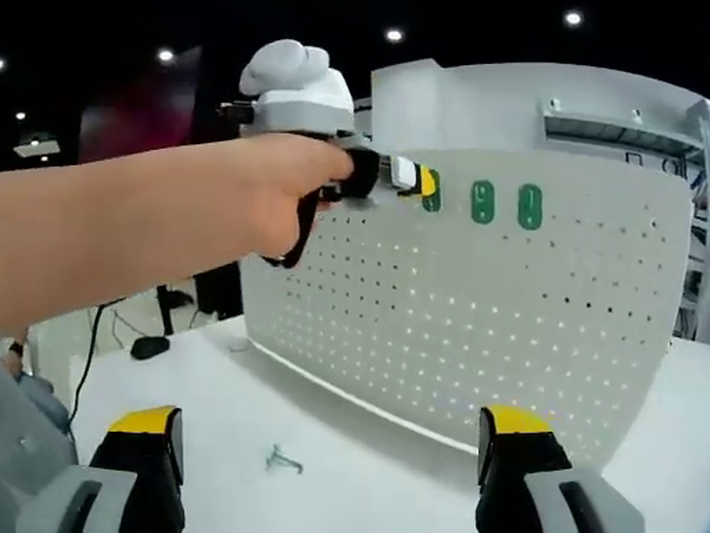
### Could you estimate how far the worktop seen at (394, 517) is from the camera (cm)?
22.6 centimetres

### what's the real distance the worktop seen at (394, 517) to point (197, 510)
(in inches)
8.5 inches

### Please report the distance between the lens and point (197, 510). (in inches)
7.9 inches

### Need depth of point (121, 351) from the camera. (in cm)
49.4 centimetres

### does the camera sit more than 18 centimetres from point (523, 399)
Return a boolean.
true

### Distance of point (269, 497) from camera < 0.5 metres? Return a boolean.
true

